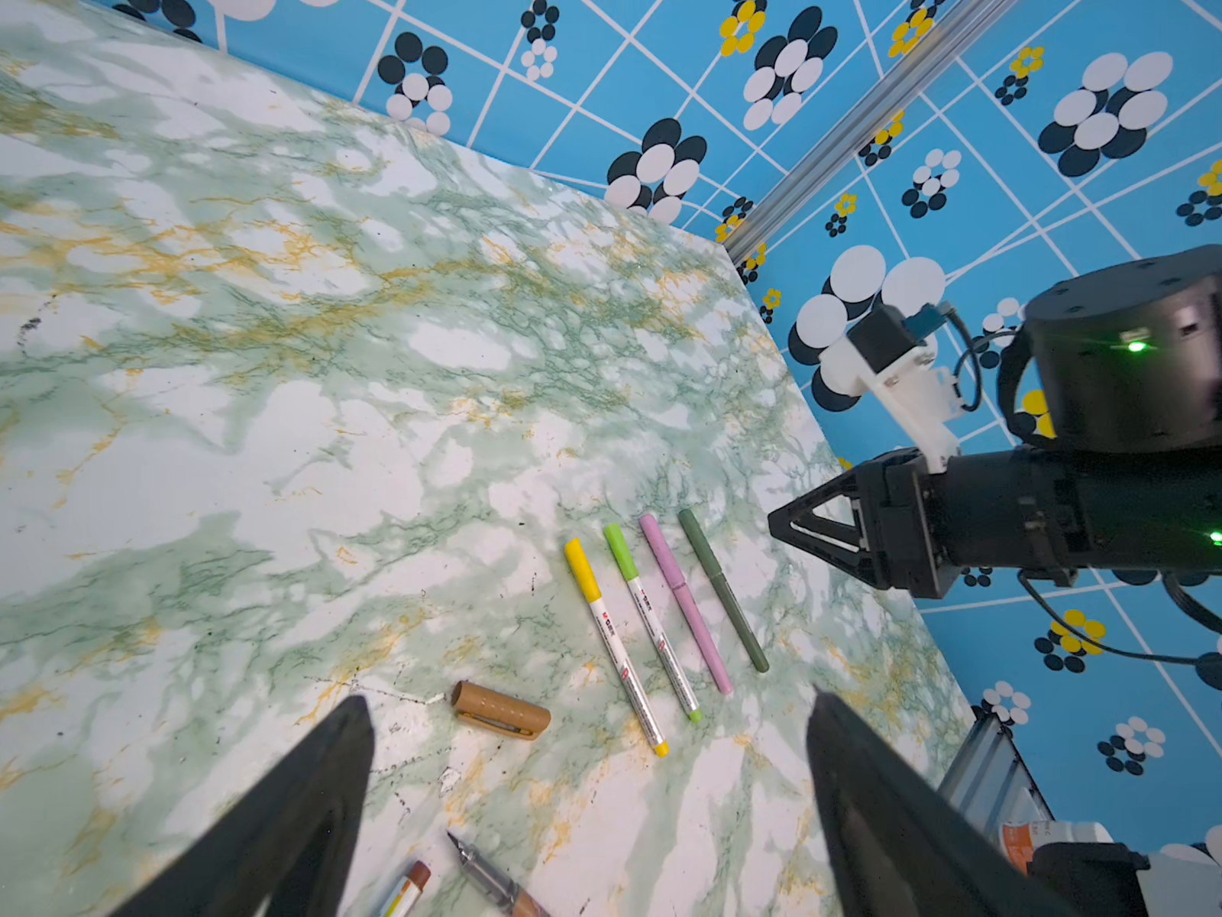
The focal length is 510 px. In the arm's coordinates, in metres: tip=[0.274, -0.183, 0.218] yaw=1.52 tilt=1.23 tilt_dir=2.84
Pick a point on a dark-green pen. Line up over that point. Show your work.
Dark-green pen: pixel (686, 513)
Going straight down, the gripper lands at: (309, 813)
Error right in the picture ≈ 0.244 m
Error up in the picture ≈ 0.211 m
Picture right, in the arm's axes = (cos(yaw), sin(yaw)) = (cos(1.52), sin(1.52)) = (0.051, 0.999)
Picture up, in the arm's axes = (-sin(yaw), cos(yaw)) = (-0.999, 0.051)
Move = error right × picture right + error up × picture up = 0.244 × (0.051, 0.999) + 0.211 × (-0.999, 0.051) = (-0.198, 0.255) m
Goal = tip + move = (0.274, -0.183) + (-0.198, 0.255) = (0.076, 0.072) m
Length of the move = √((-0.198)² + 0.255²) = 0.323 m
Lined up before the move (within 0.02 m)? 0.323 ≥ 0.02, so no
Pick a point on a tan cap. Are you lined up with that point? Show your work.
Tan cap: pixel (482, 704)
Going straight down, the gripper lands at: (309, 813)
Error right in the picture ≈ 0.070 m
Error up in the picture ≈ 0.046 m
Picture right, in the arm's axes = (cos(yaw), sin(yaw)) = (cos(1.52), sin(1.52)) = (0.051, 0.999)
Picture up, in the arm's axes = (-sin(yaw), cos(yaw)) = (-0.999, 0.051)
Move = error right × picture right + error up × picture up = 0.070 × (0.051, 0.999) + 0.046 × (-0.999, 0.051) = (-0.042, 0.072) m
Goal = tip + move = (0.274, -0.183) + (-0.042, 0.072) = (0.232, -0.111) m
Length of the move = √((-0.042)² + 0.072²) = 0.083 m
Lined up (within 0.02 m)? 0.083 ≥ 0.02, so no
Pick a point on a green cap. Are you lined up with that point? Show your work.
Green cap: pixel (614, 529)
Going straight down, the gripper lands at: (309, 813)
Error right in the picture ≈ 0.163 m
Error up in the picture ≈ 0.170 m
Picture right, in the arm's axes = (cos(yaw), sin(yaw)) = (cos(1.52), sin(1.52)) = (0.051, 0.999)
Picture up, in the arm's axes = (-sin(yaw), cos(yaw)) = (-0.999, 0.051)
Move = error right × picture right + error up × picture up = 0.163 × (0.051, 0.999) + 0.170 × (-0.999, 0.051) = (-0.162, 0.172) m
Goal = tip + move = (0.274, -0.183) + (-0.162, 0.172) = (0.112, -0.011) m
Length of the move = √((-0.162)² + 0.172²) = 0.236 m
Lined up (within 0.02 m)? 0.236 ≥ 0.02, so no
